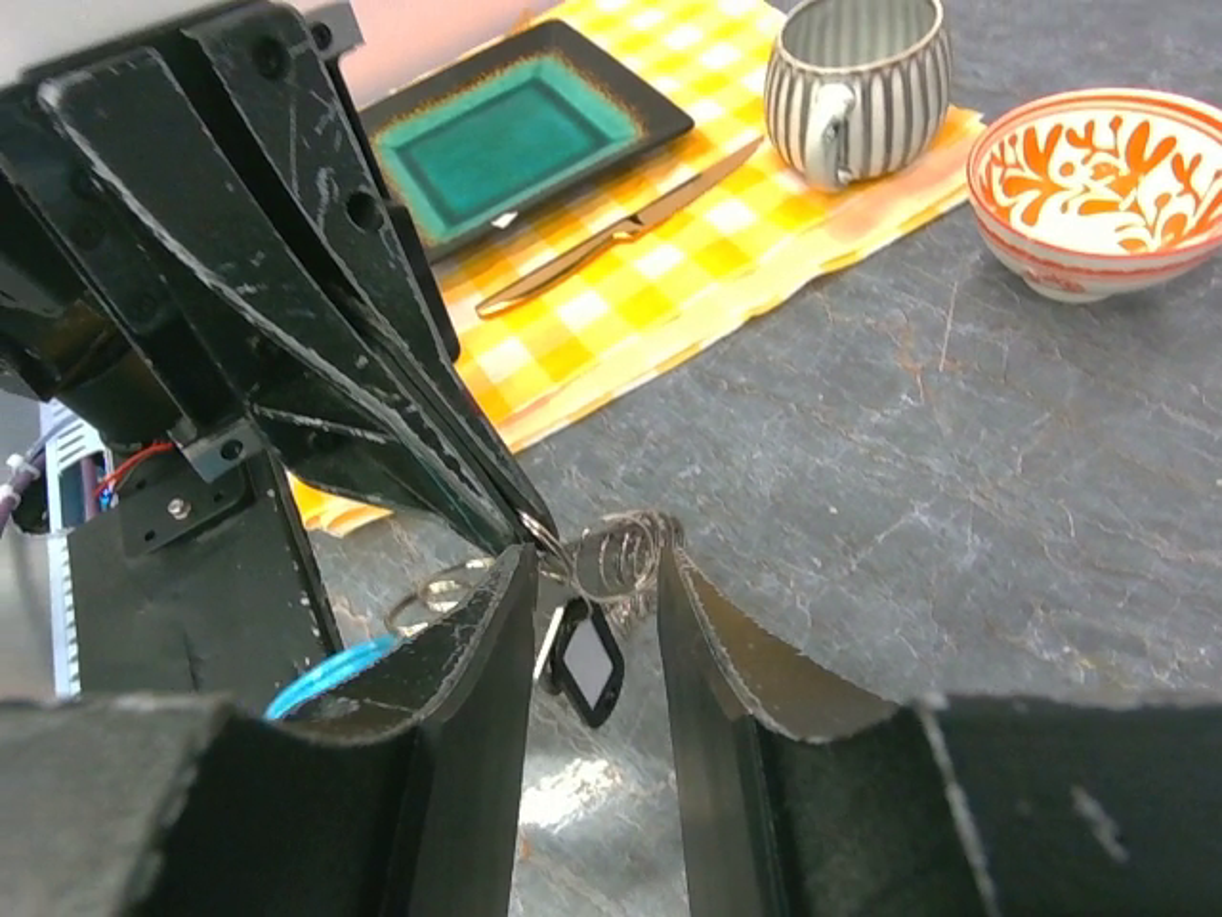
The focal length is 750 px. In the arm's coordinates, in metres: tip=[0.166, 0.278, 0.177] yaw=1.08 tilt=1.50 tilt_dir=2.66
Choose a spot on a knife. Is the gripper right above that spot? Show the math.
Knife: pixel (676, 199)
Going straight down, the gripper lands at: (694, 770)
Offset right in the picture ≈ 0.017 m (as if seen from straight overhead; perspective puts the point's pixel left of the landing spot)
Offset up in the picture ≈ 0.327 m
Picture right, in the arm's axes = (cos(yaw), sin(yaw)) = (cos(1.08), sin(1.08)) = (0.471, 0.882)
Picture up, in the arm's axes = (-sin(yaw), cos(yaw)) = (-0.882, 0.471)
Move = offset right * picture right + offset up * picture up = 0.017 * (0.471, 0.882) + 0.327 * (-0.882, 0.471) = (-0.280, 0.169) m
Target = tip + move = (0.166, 0.278) + (-0.280, 0.169) = (-0.114, 0.447) m
Distance to move = sqrt((-0.280)^2 + 0.169^2) = 0.327 m
Lined up (within 0.02 m)? 0.327 >= 0.02, so no
